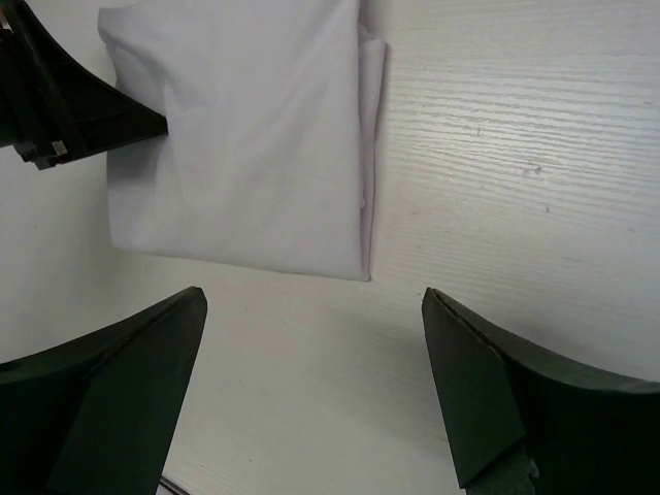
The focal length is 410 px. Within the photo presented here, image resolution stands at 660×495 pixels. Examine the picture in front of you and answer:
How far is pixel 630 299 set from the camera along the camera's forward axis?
210 millimetres

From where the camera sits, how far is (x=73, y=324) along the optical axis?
452mm

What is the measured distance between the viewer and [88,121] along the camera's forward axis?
0.951ft

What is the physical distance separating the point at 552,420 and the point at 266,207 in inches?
10.64

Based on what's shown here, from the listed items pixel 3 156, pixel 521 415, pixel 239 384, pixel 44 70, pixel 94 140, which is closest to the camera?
pixel 521 415

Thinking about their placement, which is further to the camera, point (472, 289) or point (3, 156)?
point (3, 156)

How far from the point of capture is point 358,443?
29.3 cm

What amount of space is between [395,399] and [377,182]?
149 mm

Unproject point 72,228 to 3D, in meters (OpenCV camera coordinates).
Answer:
(-0.284, -0.028, 0.440)

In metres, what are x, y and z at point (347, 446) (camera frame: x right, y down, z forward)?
(0.012, 0.142, 0.297)

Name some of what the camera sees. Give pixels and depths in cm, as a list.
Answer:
- white t-shirt (237, 134): 30.9 cm

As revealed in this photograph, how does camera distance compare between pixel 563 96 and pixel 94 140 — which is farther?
pixel 94 140

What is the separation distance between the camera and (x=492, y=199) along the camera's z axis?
0.239m

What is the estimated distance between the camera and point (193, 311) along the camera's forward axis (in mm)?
136

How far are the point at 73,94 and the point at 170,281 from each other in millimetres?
168

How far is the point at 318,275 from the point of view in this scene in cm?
29.8

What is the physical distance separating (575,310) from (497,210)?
0.230ft

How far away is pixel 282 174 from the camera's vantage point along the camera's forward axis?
0.992 ft
